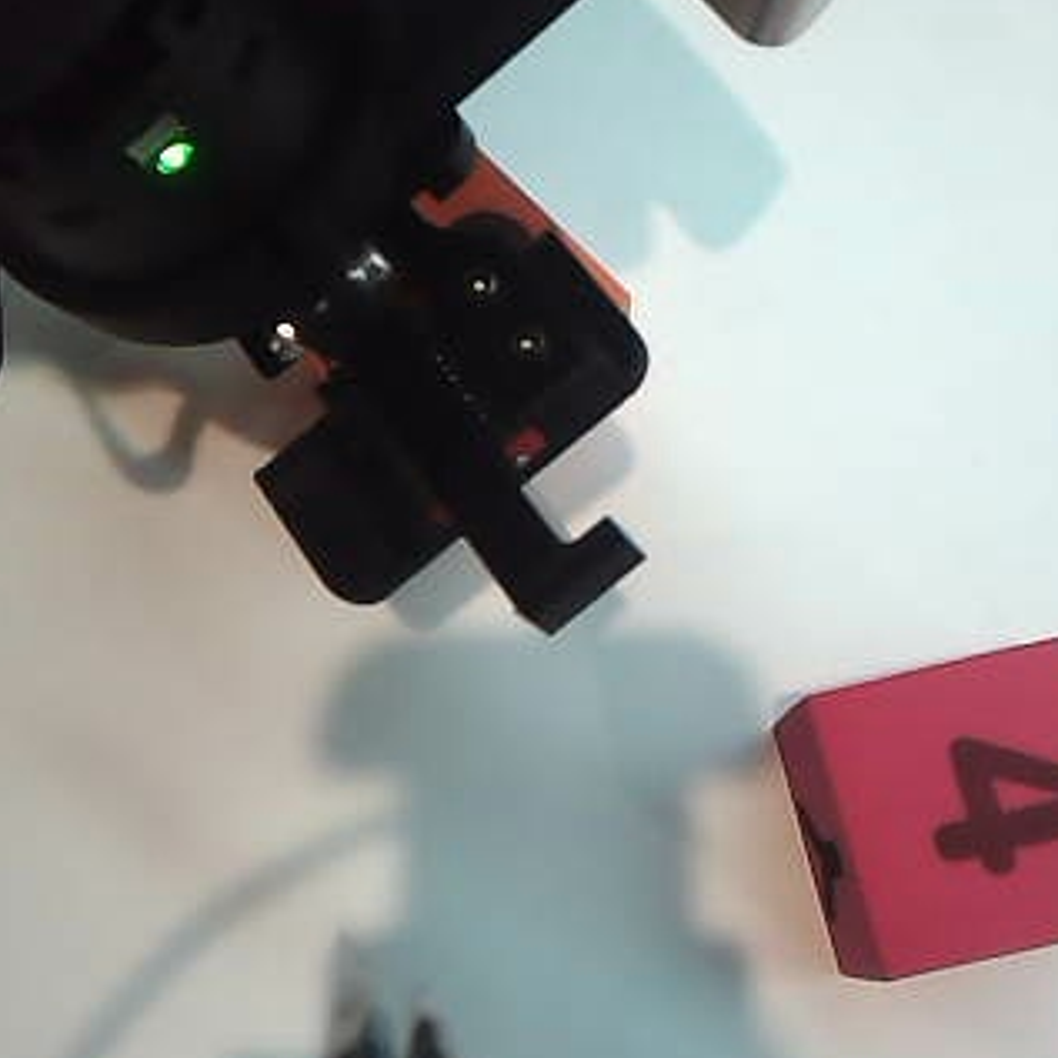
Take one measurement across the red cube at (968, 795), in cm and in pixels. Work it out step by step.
Actual span ≈ 4.8 cm
Opposite edges: (939, 668), (1005, 951)
Span in the image = √((1005 − 939)² + (951 − 668)²) = 291 px
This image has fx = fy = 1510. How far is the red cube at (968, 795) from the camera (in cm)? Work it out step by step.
Depth = focal length × actual span / span in the image = 1510 × 4.8 / 291 = 24.9 cm
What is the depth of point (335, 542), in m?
0.225
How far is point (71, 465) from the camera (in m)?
0.338
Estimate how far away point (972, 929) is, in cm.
25.7
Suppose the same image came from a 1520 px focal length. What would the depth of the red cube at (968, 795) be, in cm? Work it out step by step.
Depth = focal length × actual span / span in the image = 1520 × 4.8 / 291 = 25.1 cm
